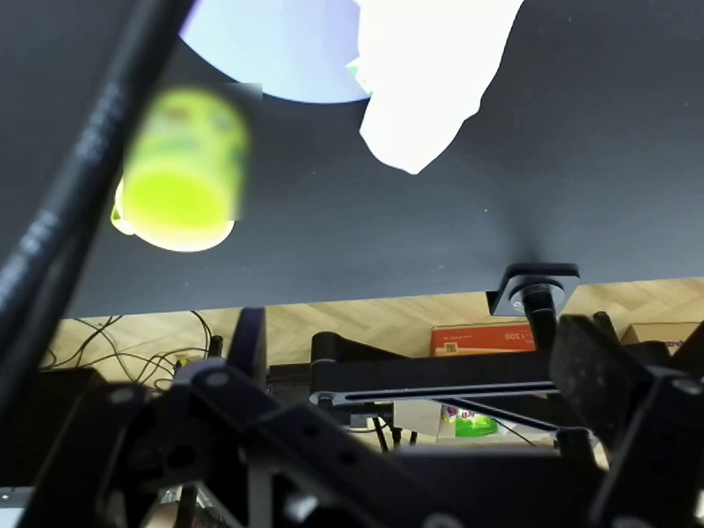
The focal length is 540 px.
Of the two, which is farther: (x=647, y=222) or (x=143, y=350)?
(x=143, y=350)

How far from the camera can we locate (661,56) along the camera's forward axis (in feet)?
1.349

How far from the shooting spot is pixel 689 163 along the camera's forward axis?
0.489 m

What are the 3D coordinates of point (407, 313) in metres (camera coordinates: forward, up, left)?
(1.950, -0.178, -0.196)

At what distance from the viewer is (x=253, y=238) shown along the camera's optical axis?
546 millimetres

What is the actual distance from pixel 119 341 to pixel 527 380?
200.9cm

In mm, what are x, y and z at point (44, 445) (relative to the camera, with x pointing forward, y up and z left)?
(1957, -690, 1168)

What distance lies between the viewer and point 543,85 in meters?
0.426

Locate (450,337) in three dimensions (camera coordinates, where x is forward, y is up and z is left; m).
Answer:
(2.032, -0.274, -0.363)

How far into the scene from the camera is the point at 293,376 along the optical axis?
216.9cm

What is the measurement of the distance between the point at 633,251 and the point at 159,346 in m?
1.897

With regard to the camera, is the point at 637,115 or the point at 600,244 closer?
the point at 637,115

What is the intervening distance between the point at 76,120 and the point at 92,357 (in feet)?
6.525

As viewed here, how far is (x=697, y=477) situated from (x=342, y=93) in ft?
1.242

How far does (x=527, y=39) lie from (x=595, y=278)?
0.308 metres

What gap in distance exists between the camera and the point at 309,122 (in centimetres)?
44.2

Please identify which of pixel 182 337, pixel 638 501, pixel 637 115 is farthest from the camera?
pixel 182 337

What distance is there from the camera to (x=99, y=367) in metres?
2.220

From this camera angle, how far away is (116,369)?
224.4 centimetres

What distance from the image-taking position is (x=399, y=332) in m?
2.053

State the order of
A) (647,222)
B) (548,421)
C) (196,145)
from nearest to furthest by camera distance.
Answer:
(196,145) → (548,421) → (647,222)

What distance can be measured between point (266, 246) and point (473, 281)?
23.2 centimetres

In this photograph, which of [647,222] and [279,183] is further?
[647,222]
